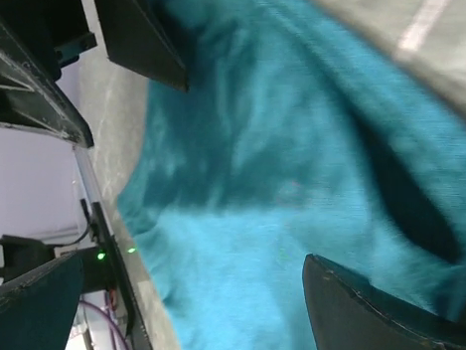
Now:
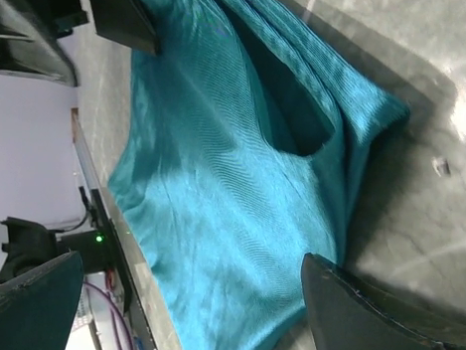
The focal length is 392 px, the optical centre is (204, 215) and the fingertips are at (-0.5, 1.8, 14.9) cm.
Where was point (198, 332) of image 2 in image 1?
out of view
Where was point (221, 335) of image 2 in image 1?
out of view
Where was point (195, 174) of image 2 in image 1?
[224, 218]
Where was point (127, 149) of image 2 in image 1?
[138, 169]
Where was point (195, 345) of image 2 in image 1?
out of view
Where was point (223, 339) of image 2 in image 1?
out of view
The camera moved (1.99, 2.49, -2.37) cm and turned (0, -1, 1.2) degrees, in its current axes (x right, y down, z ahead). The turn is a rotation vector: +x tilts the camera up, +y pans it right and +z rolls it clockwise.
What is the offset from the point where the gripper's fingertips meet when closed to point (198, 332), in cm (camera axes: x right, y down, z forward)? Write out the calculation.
Match in image 1: out of view, so can't triangulate
Estimated depth: about 26.3 cm
Right of the camera = (x - centre x) * depth / focal length = (198 - 204) * 26.3 / 392 = -0.4 cm
Down from the camera = (y - centre y) * depth / focal length = (332 - 215) * 26.3 / 392 = 7.8 cm
Offset = (right, down, depth) - fingertips = (-0.4, 7.8, 26.3) - (-0.5, 1.8, 14.9) = (0.1, 6.0, 11.4) cm
Between the fingers? no
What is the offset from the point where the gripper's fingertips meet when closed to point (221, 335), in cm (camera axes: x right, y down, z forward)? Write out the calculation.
Match in image 1: out of view, so can't triangulate
Estimated depth: about 22.9 cm
Right of the camera = (x - centre x) * depth / focal length = (221 - 204) * 22.9 / 392 = 1.0 cm
Down from the camera = (y - centre y) * depth / focal length = (335 - 215) * 22.9 / 392 = 7.0 cm
Offset = (right, down, depth) - fingertips = (1.0, 7.0, 22.9) - (-0.5, 1.8, 14.9) = (1.5, 5.2, 8.0) cm
Between the fingers? no
